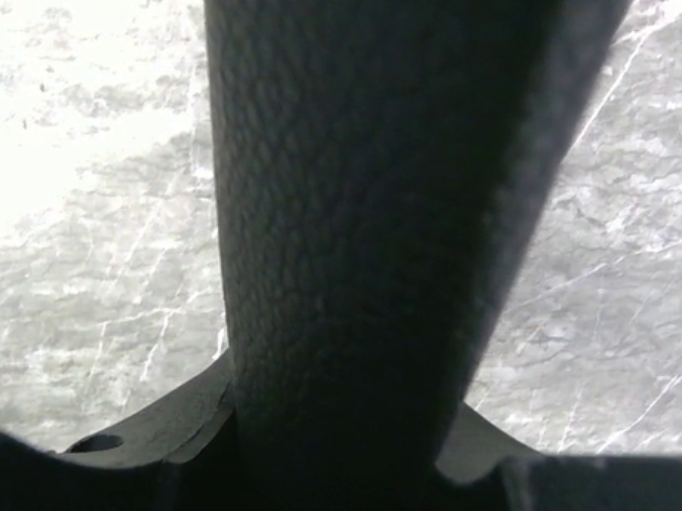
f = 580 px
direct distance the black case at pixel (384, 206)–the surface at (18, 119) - 11 inches.
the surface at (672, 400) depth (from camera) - 19 inches.
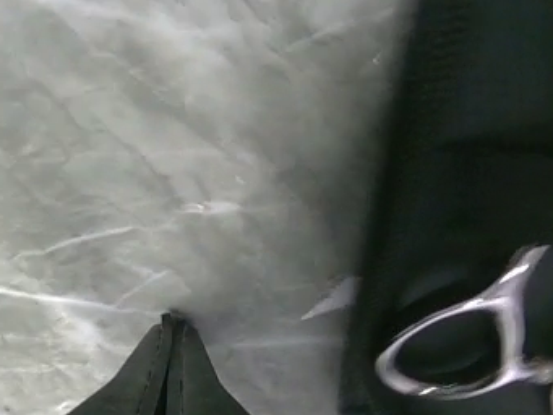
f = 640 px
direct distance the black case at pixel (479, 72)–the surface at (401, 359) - 2 inches.
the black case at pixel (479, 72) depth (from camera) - 4 inches.
